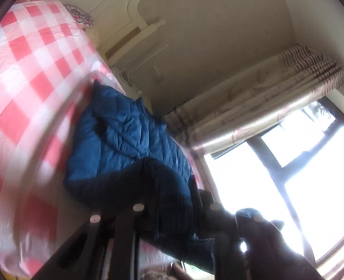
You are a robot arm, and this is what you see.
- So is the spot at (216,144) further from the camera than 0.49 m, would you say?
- yes
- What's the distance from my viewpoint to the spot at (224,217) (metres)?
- 0.073 m
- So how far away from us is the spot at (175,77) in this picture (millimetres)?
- 1258 mm
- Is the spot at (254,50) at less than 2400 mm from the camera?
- yes
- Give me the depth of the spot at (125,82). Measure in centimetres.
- 102.3 cm
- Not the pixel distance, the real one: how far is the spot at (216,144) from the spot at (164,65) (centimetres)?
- 81.0 cm
